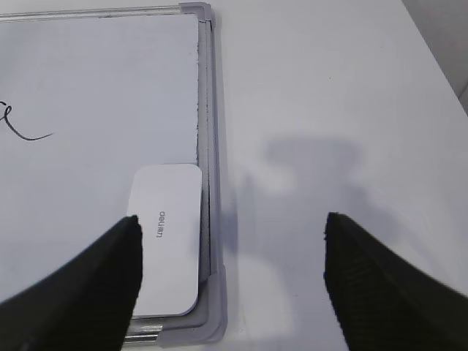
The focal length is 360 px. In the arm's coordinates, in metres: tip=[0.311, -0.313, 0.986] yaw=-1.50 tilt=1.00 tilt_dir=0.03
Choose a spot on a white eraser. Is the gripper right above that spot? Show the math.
White eraser: pixel (170, 234)
Where the gripper would land: (213, 323)
Gap right in the picture ~ -0.036 m
Gap up in the picture ~ 0.062 m
Picture right, in the arm's axes = (cos(yaw), sin(yaw)) = (cos(-1.50), sin(-1.50)) = (0.071, -0.997)
Picture up, in the arm's axes = (-sin(yaw), cos(yaw)) = (0.997, 0.071)
Move = gap right * picture right + gap up * picture up = -0.036 * (0.071, -0.997) + 0.062 * (0.997, 0.071) = (0.059, 0.040) m
Target = tip + move = (0.311, -0.313) + (0.059, 0.040) = (0.370, -0.273) m
Distance to move = sqrt(0.059**2 + 0.040**2) = 0.071 m
Lined up (within 0.02 m)? 0.071 >= 0.02, so no
